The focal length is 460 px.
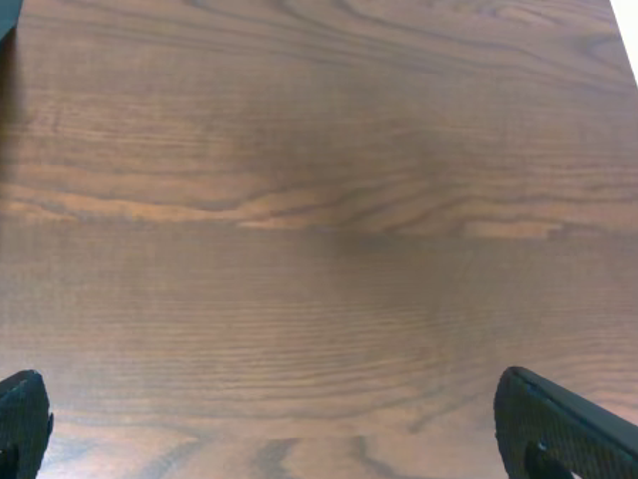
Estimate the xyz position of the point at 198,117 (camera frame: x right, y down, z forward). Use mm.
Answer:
(-117, -119, 436)

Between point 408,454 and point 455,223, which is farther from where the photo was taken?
point 455,223

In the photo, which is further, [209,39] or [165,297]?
[209,39]

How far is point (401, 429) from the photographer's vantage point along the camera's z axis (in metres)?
0.401

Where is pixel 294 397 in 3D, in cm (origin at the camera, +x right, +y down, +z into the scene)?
(-2.1, 13.1, 38.4)

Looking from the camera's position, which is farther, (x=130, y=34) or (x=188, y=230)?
(x=130, y=34)

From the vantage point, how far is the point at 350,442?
38.6 centimetres

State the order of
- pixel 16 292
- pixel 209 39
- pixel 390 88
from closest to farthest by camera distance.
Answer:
pixel 16 292 < pixel 209 39 < pixel 390 88

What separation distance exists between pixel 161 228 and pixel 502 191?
1.151ft

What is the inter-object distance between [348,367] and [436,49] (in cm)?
37.4

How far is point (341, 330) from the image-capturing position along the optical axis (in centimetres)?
41.3

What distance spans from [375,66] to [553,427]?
19.24 inches

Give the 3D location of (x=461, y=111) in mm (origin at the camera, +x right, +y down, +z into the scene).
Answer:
(154, -141, 526)

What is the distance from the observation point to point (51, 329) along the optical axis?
345 millimetres

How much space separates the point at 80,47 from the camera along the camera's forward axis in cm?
42.4

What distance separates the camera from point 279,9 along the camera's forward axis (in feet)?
1.649

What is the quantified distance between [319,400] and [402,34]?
409mm

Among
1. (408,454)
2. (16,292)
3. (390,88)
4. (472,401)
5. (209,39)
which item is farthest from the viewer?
(390,88)

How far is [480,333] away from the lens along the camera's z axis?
0.450 m

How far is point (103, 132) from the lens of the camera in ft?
1.328

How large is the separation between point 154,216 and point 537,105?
449 mm

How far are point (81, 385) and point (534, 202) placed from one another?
0.472 meters

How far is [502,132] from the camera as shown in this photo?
0.533m
